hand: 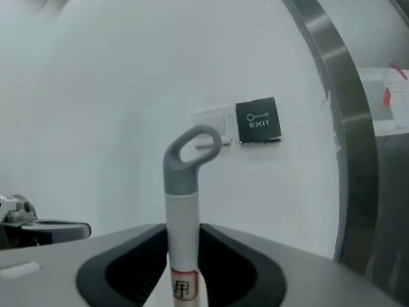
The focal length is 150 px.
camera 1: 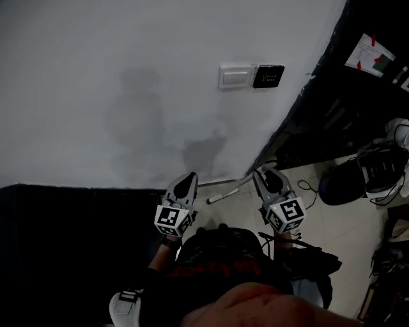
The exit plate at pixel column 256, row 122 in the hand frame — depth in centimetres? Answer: The distance between the lens and the exit plate at pixel column 256, row 122 in the hand frame is 29.1 cm.
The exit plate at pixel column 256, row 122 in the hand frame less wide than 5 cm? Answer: No
